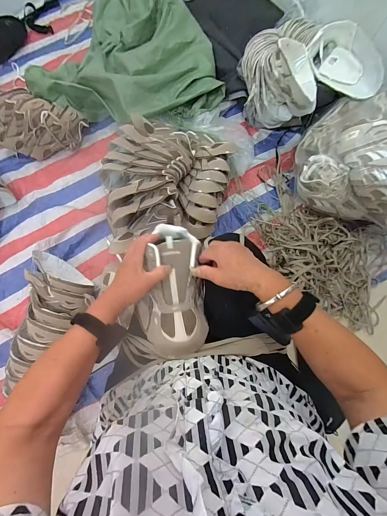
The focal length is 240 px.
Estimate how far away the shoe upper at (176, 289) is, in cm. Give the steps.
Opposite edges: (177, 226), (176, 355)
True size ≈ 23.2 cm
Size in pixels = √((177 - 176)² + (355 - 226)²) = 129 px
Depth = focal length × true size / size in pixels = 240 × 23.2 / 129 = 43.2 cm
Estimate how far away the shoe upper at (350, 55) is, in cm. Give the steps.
Opposite edges: (349, 20), (349, 97)
True size ≈ 24.2 cm
Size in pixels = 97 - 20 = 77 px
Depth = focal length × true size / size in pixels = 240 × 24.2 / 77 = 75.4 cm
